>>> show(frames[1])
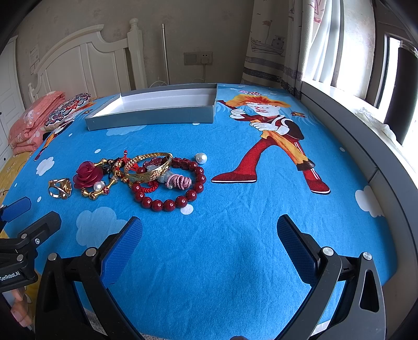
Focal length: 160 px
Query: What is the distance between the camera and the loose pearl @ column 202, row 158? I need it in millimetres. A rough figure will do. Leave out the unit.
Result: 194
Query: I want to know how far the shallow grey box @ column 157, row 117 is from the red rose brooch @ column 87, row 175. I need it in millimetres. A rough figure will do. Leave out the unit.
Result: 159
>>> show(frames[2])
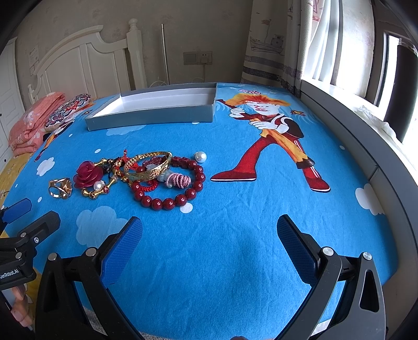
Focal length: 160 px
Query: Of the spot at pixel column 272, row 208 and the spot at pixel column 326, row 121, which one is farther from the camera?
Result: spot at pixel column 326, row 121
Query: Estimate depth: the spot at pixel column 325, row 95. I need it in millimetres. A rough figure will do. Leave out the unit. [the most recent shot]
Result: 274
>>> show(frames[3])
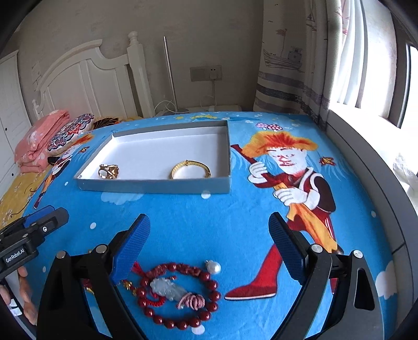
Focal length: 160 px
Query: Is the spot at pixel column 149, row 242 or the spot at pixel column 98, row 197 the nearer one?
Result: spot at pixel column 149, row 242
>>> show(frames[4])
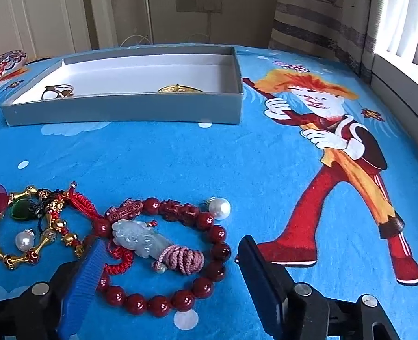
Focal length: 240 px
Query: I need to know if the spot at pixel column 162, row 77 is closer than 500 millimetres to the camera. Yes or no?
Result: yes
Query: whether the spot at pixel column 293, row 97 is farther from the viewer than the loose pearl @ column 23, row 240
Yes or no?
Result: yes
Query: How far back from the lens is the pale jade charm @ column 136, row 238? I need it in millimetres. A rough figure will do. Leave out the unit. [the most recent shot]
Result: 126
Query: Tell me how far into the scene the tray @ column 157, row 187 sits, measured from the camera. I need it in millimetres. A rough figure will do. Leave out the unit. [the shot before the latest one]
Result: 219
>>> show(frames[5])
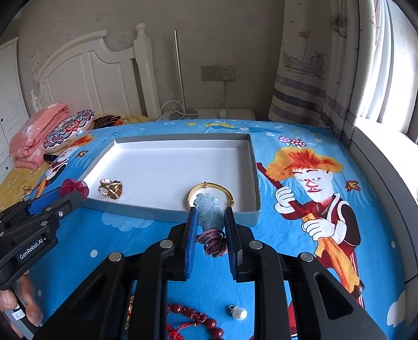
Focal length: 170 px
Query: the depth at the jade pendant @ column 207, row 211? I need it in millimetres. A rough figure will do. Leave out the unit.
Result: 119
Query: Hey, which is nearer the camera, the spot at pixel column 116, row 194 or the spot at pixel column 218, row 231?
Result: spot at pixel column 218, row 231
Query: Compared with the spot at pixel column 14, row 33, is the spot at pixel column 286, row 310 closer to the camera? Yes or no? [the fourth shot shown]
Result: yes
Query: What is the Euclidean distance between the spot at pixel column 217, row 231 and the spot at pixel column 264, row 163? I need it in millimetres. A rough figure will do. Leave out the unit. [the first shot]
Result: 110
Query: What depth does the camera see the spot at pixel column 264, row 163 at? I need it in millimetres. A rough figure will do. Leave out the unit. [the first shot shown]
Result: 201
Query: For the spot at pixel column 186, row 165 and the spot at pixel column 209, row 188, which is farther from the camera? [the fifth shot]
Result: spot at pixel column 186, row 165
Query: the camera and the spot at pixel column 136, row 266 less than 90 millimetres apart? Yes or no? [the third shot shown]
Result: no
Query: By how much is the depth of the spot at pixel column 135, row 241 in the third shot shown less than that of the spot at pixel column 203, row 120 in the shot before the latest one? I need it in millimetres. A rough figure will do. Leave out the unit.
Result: 142
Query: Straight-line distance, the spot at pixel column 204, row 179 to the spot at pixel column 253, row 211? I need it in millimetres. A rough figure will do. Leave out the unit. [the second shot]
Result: 62
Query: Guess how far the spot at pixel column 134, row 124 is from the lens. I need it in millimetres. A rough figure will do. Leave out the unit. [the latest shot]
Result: 441
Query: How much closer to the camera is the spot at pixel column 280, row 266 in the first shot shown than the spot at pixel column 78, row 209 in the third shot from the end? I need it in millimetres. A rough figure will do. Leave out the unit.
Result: 105
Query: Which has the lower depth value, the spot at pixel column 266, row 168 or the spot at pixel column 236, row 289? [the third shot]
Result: spot at pixel column 236, row 289
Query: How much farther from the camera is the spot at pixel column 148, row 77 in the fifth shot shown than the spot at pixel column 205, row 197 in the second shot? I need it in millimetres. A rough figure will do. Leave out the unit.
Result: 594
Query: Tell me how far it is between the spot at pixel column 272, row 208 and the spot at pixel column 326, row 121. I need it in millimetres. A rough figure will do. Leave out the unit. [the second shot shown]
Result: 293
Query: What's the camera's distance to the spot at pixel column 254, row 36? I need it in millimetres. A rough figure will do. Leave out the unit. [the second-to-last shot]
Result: 859
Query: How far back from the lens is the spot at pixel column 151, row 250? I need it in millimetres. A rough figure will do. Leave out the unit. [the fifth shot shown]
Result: 66
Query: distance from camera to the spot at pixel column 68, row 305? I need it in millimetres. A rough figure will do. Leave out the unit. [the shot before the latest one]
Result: 61
